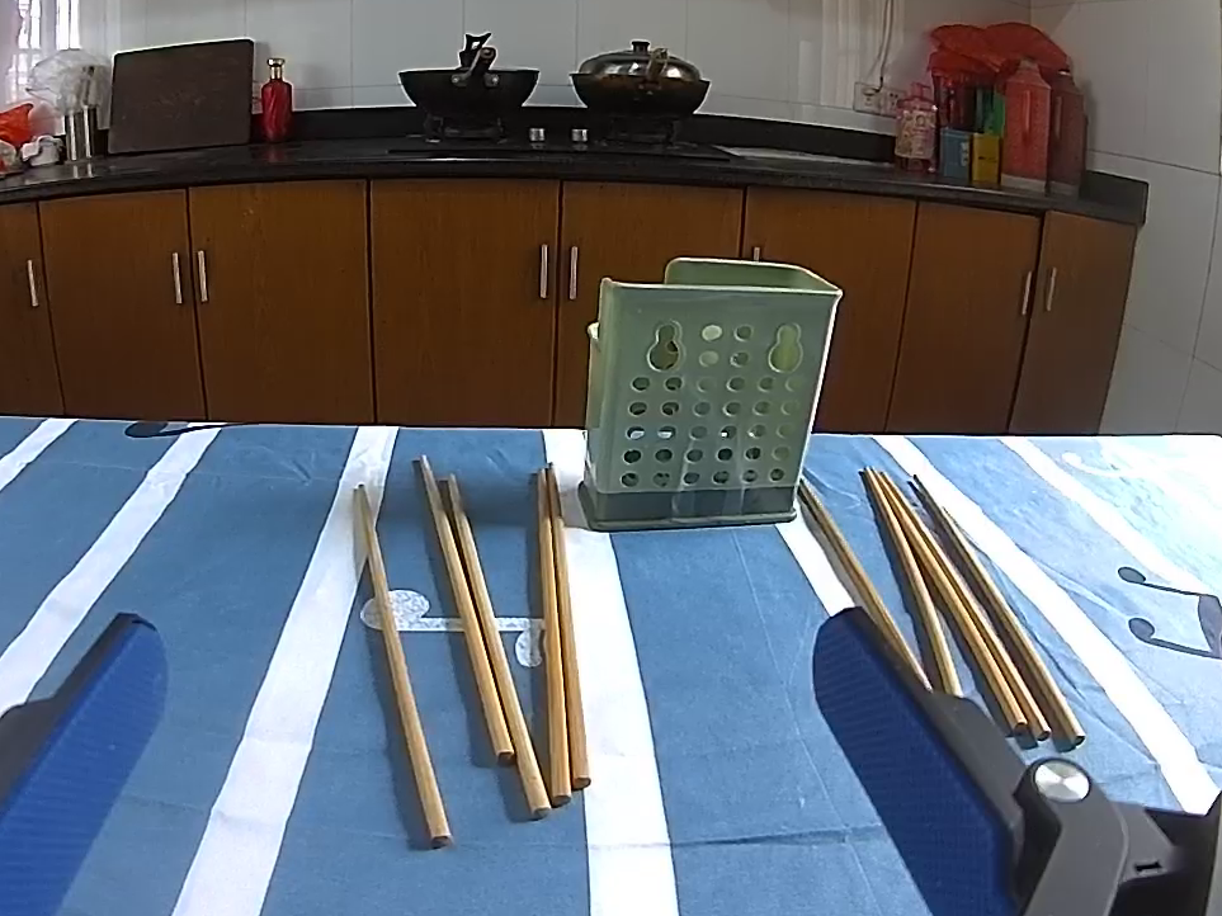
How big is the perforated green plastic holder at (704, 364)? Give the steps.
Actual size ≈ 15.7 cm
Edges: (703, 524), (718, 260)
Size in pixels = sqrt((718 - 703)^2 + (524 - 260)^2) = 264 px
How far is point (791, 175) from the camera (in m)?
1.48
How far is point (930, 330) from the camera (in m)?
1.61
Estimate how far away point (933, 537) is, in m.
0.43
